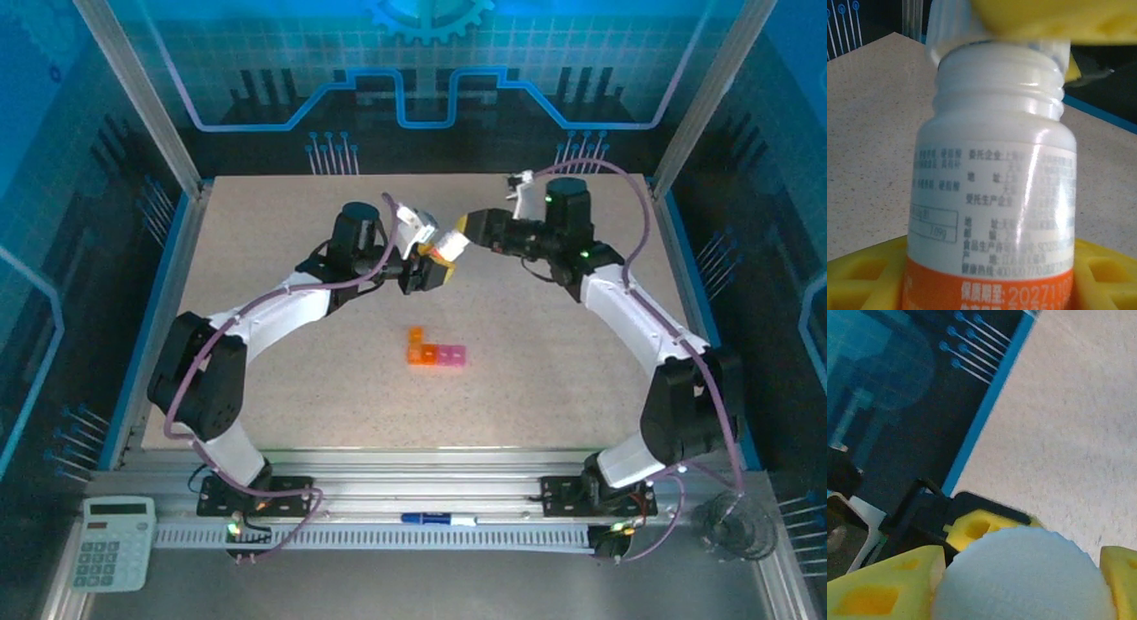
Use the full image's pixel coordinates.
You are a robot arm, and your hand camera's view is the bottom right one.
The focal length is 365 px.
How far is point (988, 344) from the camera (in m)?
0.821
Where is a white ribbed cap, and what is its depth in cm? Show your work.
Pixel: (1022, 589)
Opposite edges: (937, 588), (1108, 588)
Size in the image = 1108 - 937 = 171 px
Actual size ≈ 3.6 cm
Distance = focal length × actual size / size in the image = 365 × 3.6 / 171 = 7.7 cm
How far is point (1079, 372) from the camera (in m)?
0.576
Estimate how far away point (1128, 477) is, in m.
0.418
